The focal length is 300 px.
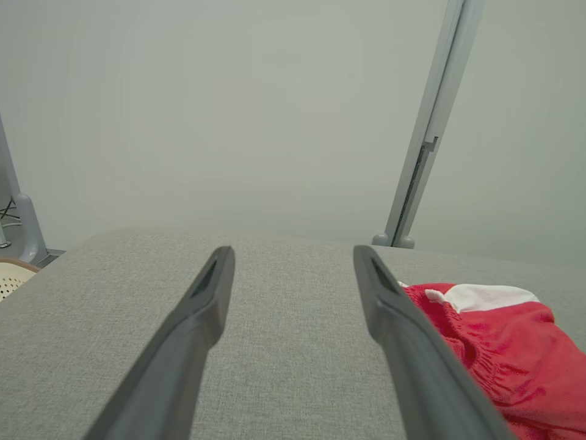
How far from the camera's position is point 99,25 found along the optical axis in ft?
2.069

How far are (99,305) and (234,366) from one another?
159mm

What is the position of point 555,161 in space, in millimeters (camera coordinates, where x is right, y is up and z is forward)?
(641, 143, 700)

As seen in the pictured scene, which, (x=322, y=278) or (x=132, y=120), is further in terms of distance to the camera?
(x=132, y=120)

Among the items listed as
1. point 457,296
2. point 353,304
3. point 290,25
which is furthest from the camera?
point 290,25

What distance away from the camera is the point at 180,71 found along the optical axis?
2.175 feet

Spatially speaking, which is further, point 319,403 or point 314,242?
point 314,242

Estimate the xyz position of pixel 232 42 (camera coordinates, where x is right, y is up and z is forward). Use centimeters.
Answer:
(-12.4, 36.9, 63.6)

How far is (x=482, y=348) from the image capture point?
20.2 cm

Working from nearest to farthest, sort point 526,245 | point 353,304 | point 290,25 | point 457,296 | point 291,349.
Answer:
point 291,349, point 457,296, point 353,304, point 290,25, point 526,245

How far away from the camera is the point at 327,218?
0.795 metres

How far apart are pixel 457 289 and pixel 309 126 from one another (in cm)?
51.8

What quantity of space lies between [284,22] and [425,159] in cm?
43.8

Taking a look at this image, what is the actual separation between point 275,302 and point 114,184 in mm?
667

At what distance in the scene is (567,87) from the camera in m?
0.633

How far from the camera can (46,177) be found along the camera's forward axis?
2.561 feet

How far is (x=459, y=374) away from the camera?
2.30 inches

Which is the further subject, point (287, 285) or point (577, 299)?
point (577, 299)

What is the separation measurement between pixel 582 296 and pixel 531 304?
20.2cm

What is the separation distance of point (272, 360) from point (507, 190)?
773mm

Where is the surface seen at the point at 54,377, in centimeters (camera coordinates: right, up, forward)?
(-18.2, -12.0, 22.0)

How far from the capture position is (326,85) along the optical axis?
662 millimetres

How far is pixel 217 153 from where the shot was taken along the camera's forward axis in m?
0.736
